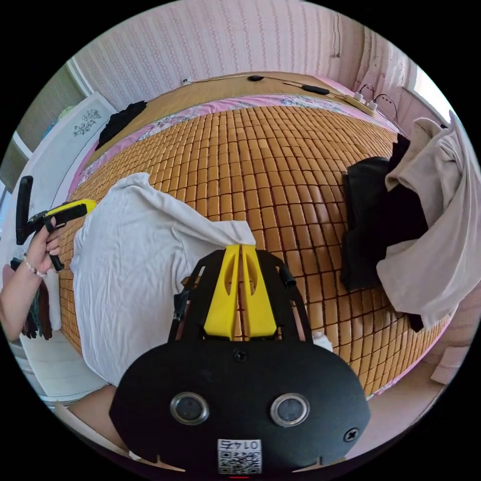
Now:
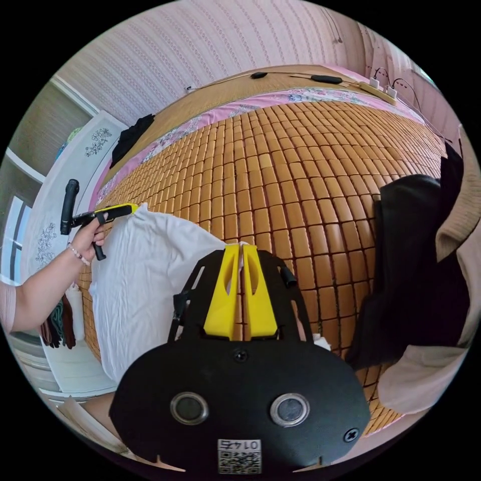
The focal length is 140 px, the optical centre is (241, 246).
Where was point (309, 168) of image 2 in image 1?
[296, 151]
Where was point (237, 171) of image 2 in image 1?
[240, 149]
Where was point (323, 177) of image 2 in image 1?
[306, 159]
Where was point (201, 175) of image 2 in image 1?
[207, 150]
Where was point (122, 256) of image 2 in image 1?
[116, 220]
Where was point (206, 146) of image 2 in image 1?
[210, 128]
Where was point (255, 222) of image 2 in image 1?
[257, 182]
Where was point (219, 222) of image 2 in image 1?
[226, 182]
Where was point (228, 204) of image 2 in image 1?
[234, 169]
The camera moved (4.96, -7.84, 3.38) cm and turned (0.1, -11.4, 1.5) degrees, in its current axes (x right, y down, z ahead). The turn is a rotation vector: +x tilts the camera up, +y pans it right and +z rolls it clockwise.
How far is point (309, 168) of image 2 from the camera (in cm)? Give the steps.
Match in image 1: (296, 151)
Lens distortion: too large to triangulate
Depth ≈ 17.6 cm
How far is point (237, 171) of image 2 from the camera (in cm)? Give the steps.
Match in image 1: (240, 149)
Lens distortion: too large to triangulate
Depth ≈ 21.7 cm
